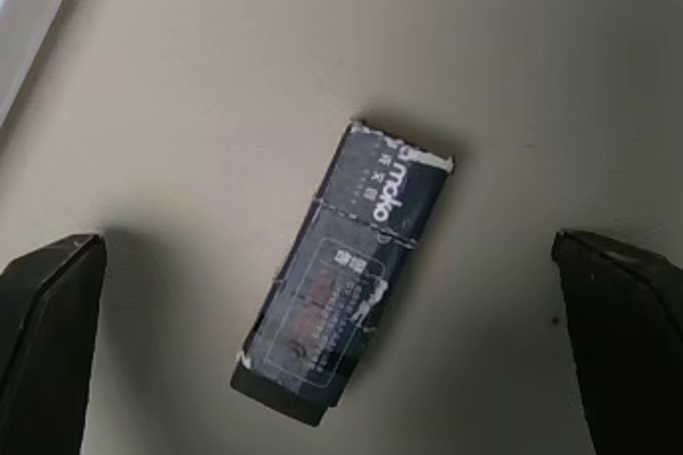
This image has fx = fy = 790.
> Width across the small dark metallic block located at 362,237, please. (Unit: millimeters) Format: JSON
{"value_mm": 16}
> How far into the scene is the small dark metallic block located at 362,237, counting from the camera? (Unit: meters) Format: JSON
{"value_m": 0.110}
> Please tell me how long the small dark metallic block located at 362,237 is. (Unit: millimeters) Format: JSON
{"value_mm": 43}
